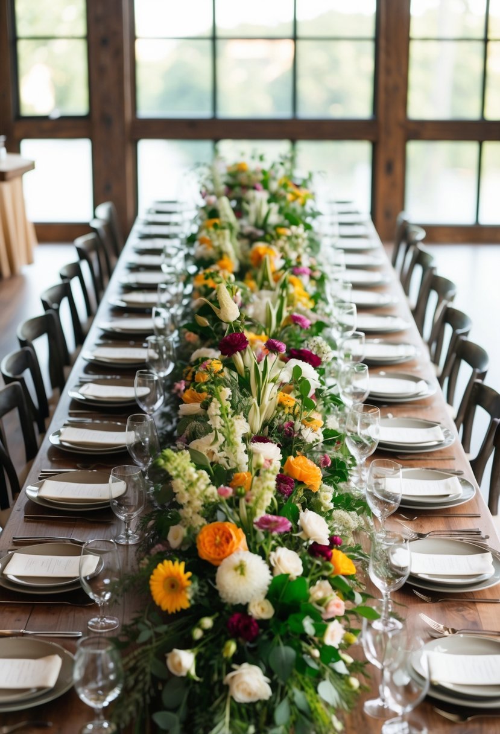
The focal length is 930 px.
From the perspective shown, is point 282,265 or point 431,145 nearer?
point 282,265

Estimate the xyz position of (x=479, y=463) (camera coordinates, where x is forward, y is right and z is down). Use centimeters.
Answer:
(295, 72, 30)

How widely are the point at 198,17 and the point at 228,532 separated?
7.30m

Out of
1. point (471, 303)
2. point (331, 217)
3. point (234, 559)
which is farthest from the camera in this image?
point (471, 303)

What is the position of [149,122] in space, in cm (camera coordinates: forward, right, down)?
(820, -89, -215)

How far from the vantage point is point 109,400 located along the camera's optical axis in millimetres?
3014

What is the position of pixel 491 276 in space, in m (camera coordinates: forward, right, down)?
(7.51, 1.95, -0.73)

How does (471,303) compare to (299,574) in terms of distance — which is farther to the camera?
(471,303)

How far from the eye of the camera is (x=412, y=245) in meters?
5.66

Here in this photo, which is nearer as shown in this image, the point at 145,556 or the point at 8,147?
the point at 145,556

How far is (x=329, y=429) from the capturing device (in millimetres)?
2301

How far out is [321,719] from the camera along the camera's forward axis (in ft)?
4.83

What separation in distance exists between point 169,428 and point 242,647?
1.20 metres

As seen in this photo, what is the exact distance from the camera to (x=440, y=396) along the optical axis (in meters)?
3.15

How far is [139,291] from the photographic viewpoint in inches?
174

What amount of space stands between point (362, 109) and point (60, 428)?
6252 millimetres

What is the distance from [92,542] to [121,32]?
6.91m

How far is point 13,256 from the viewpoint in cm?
748

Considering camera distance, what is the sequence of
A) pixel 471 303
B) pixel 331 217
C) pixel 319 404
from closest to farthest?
pixel 319 404 → pixel 331 217 → pixel 471 303

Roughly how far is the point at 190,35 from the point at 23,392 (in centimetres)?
589

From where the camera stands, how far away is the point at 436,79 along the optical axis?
27.1 ft

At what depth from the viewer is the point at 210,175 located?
16.7 ft

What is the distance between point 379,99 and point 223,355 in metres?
6.38
